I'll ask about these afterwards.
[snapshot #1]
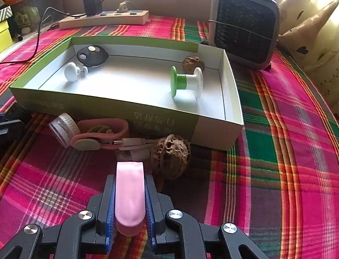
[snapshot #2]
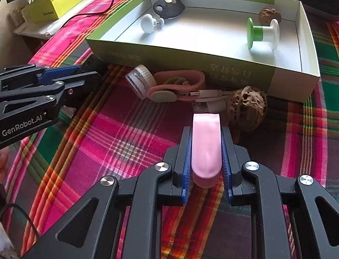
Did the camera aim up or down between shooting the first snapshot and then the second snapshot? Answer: down
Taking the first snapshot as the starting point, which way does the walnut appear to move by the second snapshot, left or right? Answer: right
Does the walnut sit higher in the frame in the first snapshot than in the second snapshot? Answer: no
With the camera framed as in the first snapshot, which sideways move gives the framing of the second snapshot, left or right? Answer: left
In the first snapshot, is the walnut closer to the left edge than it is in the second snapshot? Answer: yes
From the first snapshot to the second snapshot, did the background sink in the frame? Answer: no
